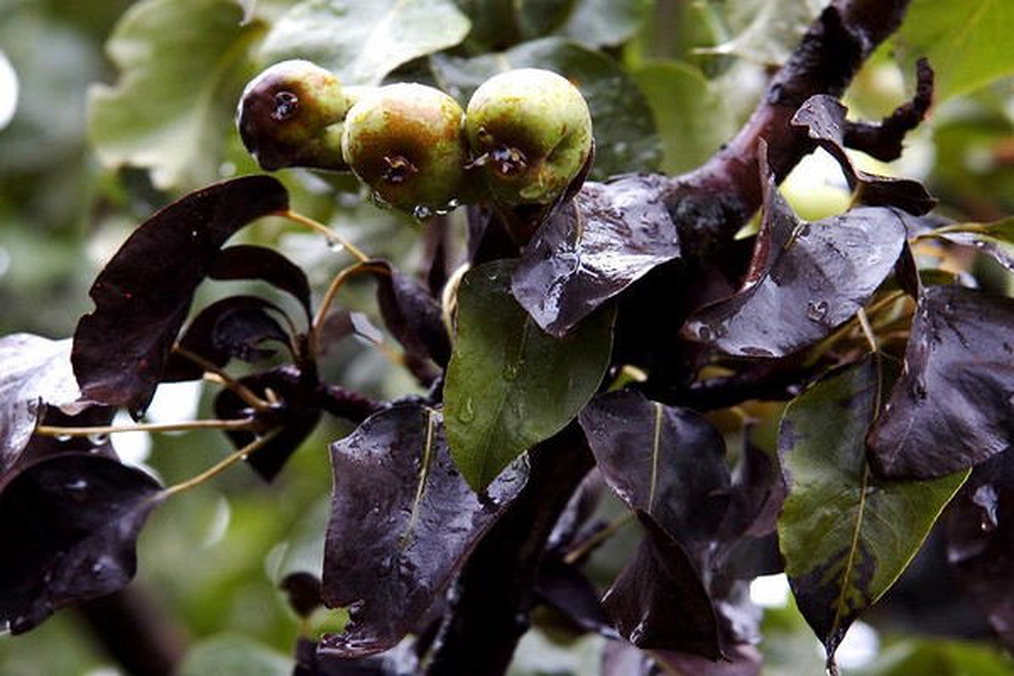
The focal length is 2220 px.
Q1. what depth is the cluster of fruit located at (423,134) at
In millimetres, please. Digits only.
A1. 482

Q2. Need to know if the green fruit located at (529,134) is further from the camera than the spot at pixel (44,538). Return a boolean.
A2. false

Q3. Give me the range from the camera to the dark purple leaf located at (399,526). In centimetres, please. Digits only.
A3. 50.2

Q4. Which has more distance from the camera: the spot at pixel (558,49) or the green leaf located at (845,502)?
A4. spot at pixel (558,49)

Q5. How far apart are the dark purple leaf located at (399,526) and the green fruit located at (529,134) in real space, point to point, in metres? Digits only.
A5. 0.094

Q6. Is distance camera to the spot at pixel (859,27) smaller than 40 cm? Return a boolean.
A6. false

